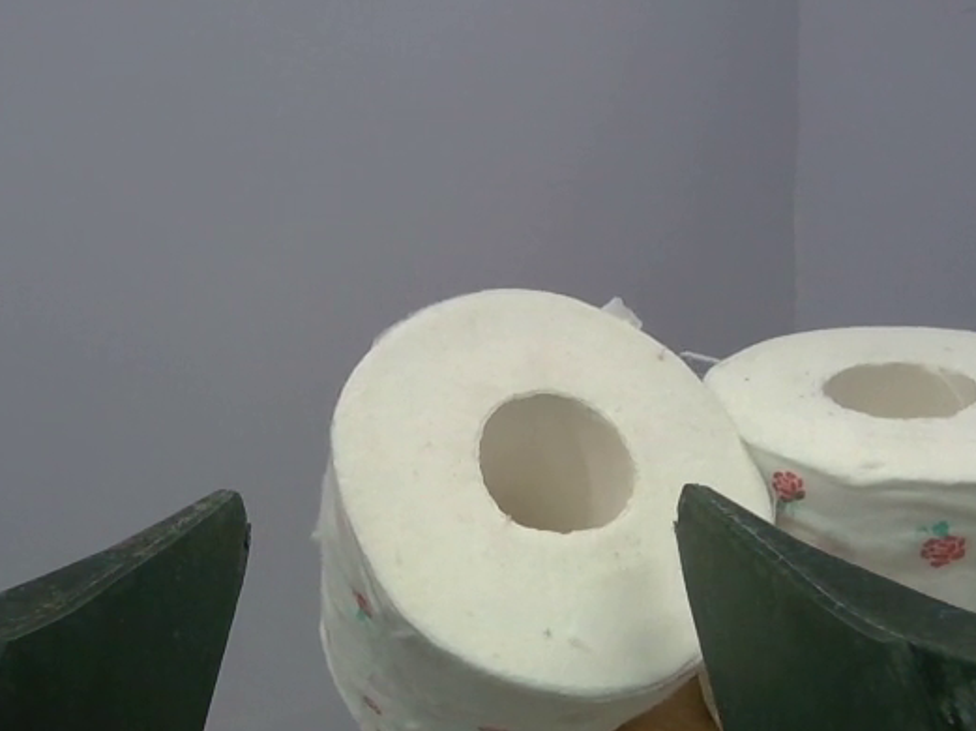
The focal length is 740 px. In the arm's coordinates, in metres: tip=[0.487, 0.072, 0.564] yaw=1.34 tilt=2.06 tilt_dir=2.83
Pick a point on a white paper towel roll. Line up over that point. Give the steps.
White paper towel roll: pixel (517, 433)
Spot straight below the gripper: (477, 599)
Offset right in the picture ≈ 0.013 m
Offset up in the picture ≈ 0.045 m
Picture right, in the arm's axes = (cos(yaw), sin(yaw)) = (cos(1.34), sin(1.34)) = (0.229, 0.973)
Picture up, in the arm's axes = (-sin(yaw), cos(yaw)) = (-0.973, 0.229)
Move = offset right × picture right + offset up × picture up = 0.013 × (0.229, 0.973) + 0.045 × (-0.973, 0.229) = (-0.041, 0.023) m
Target = tip + move = (0.487, 0.072) + (-0.041, 0.023) = (0.446, 0.095) m
Distance to move = √((-0.041)² + 0.023²) = 0.047 m
Lined up before moving (within 0.02 m)? 0.047 ≥ 0.02, so no
